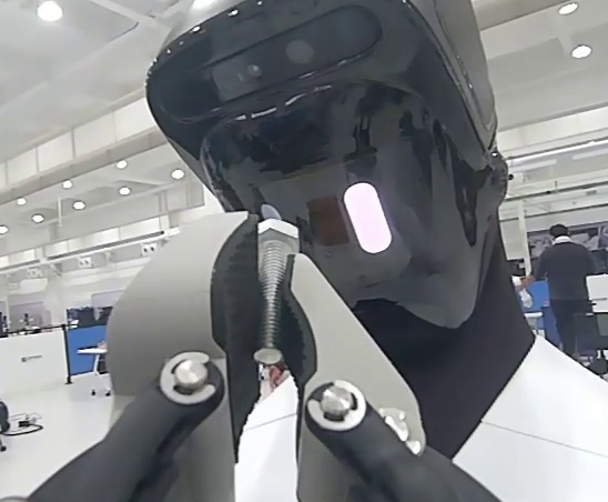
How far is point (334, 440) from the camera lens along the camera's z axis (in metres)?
0.084

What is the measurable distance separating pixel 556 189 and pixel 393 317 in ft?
24.399

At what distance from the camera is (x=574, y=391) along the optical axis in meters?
0.288

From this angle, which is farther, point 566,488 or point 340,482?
point 566,488

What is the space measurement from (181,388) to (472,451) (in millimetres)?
218

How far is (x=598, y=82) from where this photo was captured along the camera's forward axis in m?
6.523

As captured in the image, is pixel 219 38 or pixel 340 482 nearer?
pixel 340 482

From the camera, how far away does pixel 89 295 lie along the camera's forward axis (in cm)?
686.9

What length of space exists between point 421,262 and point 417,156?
0.184 feet

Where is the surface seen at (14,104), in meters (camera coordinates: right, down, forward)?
(-3.278, -1.664, 5.789)

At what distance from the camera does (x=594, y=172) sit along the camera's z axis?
6.907 meters

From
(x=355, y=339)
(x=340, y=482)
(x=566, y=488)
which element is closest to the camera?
(x=340, y=482)

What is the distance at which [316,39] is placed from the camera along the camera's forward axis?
0.707 ft

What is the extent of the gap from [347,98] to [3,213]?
785.0 cm

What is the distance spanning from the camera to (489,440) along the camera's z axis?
26.6 cm

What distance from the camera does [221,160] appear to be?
0.274 m

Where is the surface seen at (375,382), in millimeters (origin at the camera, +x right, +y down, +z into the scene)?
(13, 24, 99)
